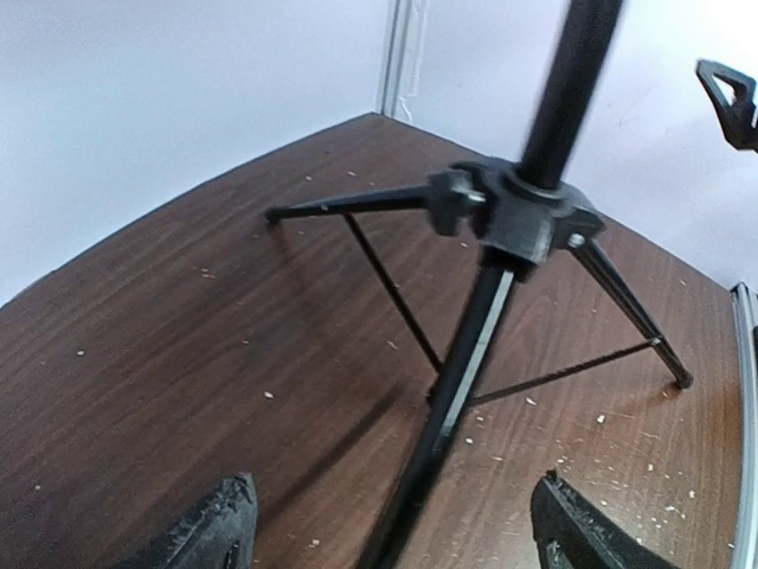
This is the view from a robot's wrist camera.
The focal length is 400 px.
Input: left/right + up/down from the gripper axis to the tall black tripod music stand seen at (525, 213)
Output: It's 45 mm right and 57 mm up in the gripper's frame.
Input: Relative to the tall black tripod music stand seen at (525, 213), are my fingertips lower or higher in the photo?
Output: The fingertips are lower in the photo.
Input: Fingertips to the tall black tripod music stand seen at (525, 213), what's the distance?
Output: Estimated at 101 mm.
